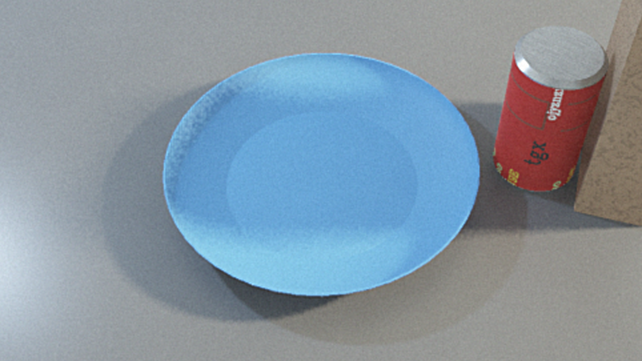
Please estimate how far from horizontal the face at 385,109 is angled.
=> 23°
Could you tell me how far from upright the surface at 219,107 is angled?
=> 56°
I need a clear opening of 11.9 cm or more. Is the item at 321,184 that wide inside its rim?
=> yep
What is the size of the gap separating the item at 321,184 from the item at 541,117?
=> 1.8 cm
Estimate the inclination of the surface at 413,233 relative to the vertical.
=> 67°
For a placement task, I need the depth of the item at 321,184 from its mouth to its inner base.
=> 2.7 cm
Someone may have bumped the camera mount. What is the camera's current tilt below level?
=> 51°
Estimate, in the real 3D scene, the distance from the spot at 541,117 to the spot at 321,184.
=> 18.1 cm
